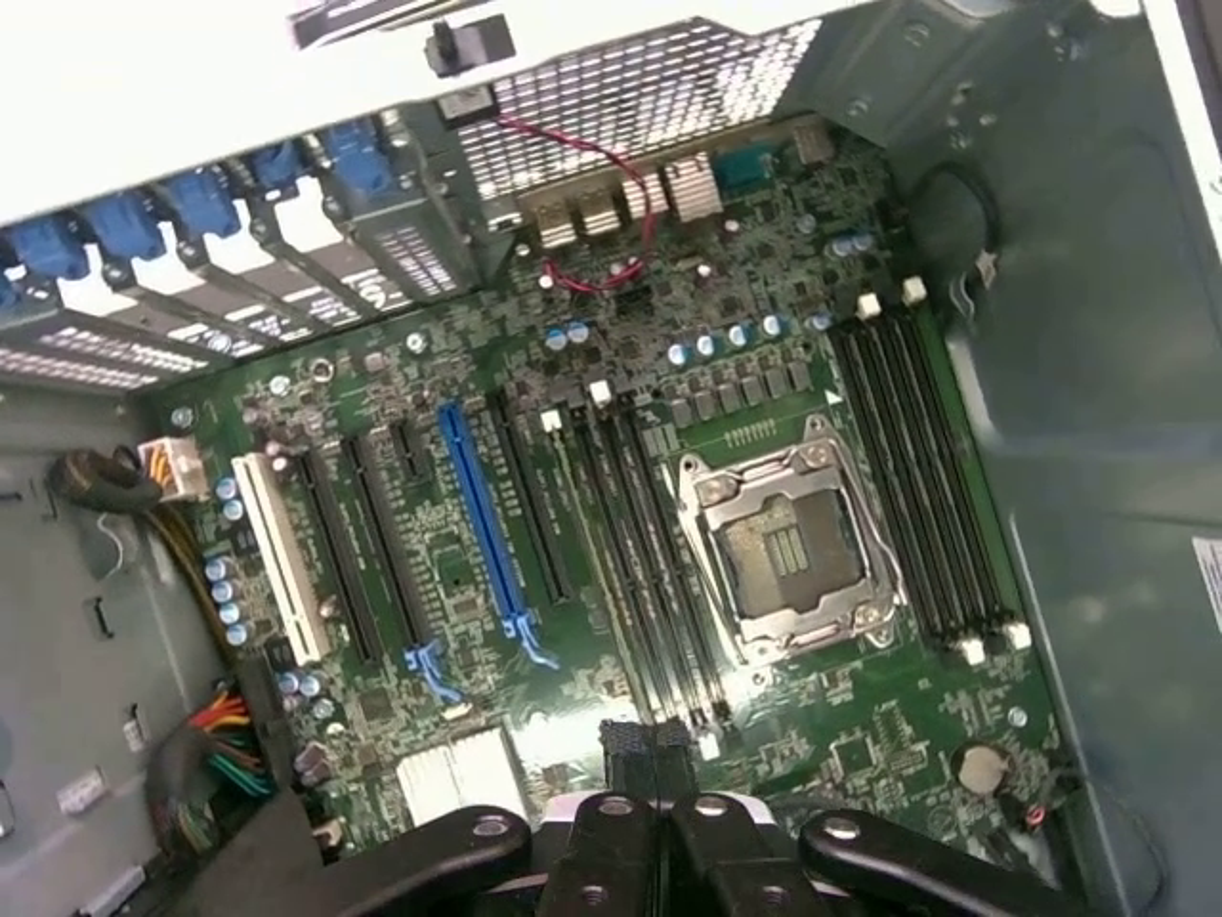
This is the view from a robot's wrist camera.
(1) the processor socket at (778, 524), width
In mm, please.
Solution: about 76 millimetres
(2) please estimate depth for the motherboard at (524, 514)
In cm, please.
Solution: about 30.7 centimetres
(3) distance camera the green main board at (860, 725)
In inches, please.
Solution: about 12.7 inches
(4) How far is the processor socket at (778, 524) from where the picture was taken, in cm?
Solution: about 31.8 centimetres
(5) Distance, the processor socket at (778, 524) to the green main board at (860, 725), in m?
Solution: about 0.094 metres
